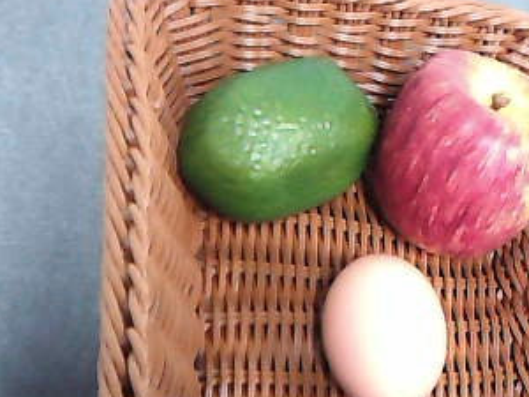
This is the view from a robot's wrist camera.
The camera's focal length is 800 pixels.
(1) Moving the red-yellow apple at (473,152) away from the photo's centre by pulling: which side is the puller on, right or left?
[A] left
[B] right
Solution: [B]
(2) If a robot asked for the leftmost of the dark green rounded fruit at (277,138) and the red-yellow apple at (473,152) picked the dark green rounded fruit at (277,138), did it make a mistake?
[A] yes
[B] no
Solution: [B]
